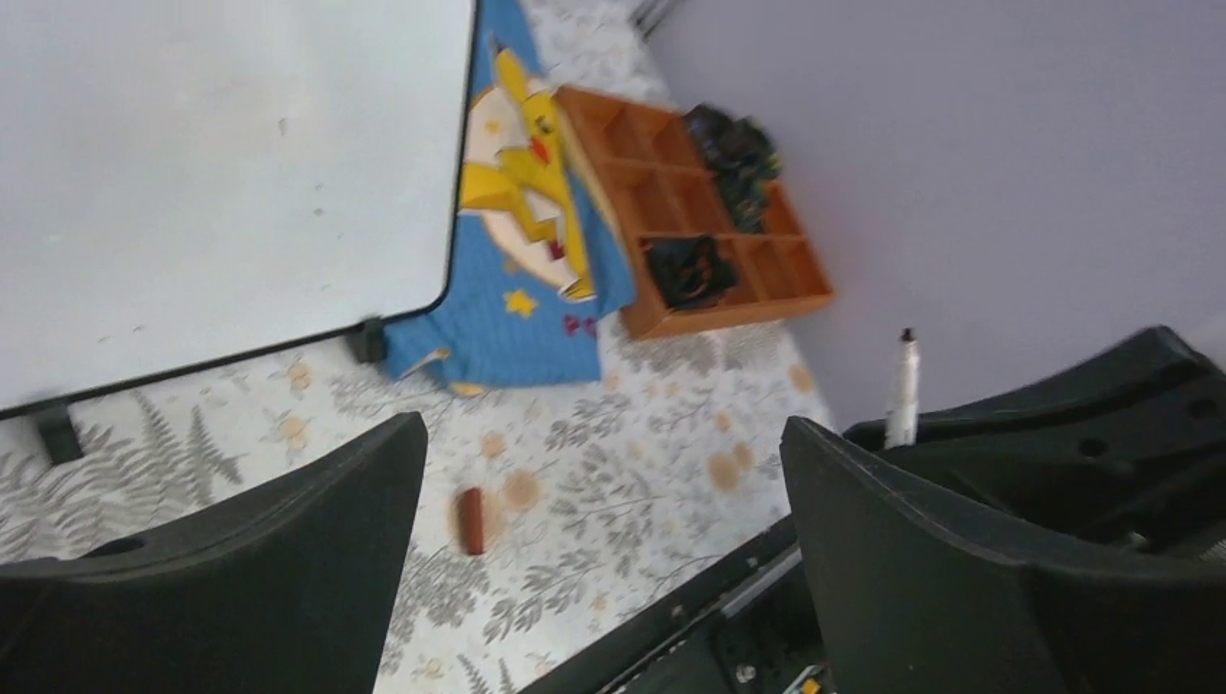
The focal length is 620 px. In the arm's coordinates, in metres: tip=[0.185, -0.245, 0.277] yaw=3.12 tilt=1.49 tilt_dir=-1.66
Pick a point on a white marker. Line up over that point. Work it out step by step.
White marker: pixel (904, 405)
Spot straight below the gripper: (302, 614)
Error right in the image ≈ 0.127 m
Error up in the image ≈ 0.045 m
Image right, in the arm's axes = (cos(yaw), sin(yaw)) = (cos(3.12), sin(3.12)) = (-1.000, 0.022)
Image up, in the arm's axes = (-sin(yaw), cos(yaw)) = (-0.022, -1.000)
Move = error right * image right + error up * image up = 0.127 * (-1.000, 0.022) + 0.045 * (-0.022, -1.000) = (-0.128, -0.042) m
Goal = tip + move = (0.185, -0.245) + (-0.128, -0.042) = (0.057, -0.287) m
Distance to move = sqrt((-0.128)^2 + (-0.042)^2) = 0.135 m
Lined up before the move (within 0.02 m)? 0.135 >= 0.02, so no
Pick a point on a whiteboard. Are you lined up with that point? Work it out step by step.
Whiteboard: pixel (232, 130)
Spot straight below the gripper: (302, 614)
Error right in the image ≈ -0.112 m
Error up in the image ≈ 0.171 m
Image right, in the arm's axes = (cos(yaw), sin(yaw)) = (cos(3.12), sin(3.12)) = (-1.000, 0.022)
Image up, in the arm's axes = (-sin(yaw), cos(yaw)) = (-0.022, -1.000)
Move = error right * image right + error up * image up = -0.112 * (-1.000, 0.022) + 0.171 * (-0.022, -1.000) = (0.108, -0.173) m
Goal = tip + move = (0.185, -0.245) + (0.108, -0.173) = (0.293, -0.418) m
Distance to move = sqrt(0.108^2 + (-0.173)^2) = 0.204 m
Lined up (within 0.02 m)? 0.204 >= 0.02, so no
